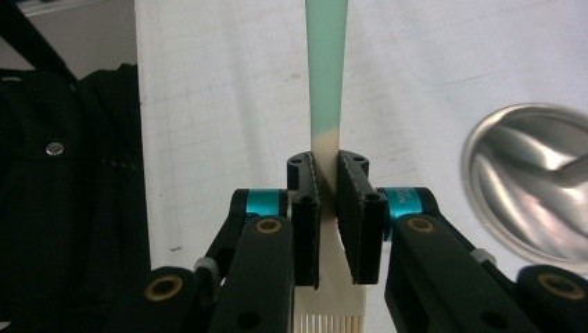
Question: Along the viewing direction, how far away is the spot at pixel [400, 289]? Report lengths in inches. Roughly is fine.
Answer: 3 inches

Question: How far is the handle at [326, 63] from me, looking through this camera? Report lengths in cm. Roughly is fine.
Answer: 9 centimeters

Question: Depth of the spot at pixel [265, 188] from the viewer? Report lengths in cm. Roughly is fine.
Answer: 27 centimeters

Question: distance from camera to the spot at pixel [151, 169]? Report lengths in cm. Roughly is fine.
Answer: 28 centimeters

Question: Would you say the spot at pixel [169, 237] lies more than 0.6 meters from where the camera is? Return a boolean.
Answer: false

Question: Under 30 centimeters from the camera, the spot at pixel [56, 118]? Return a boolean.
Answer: false

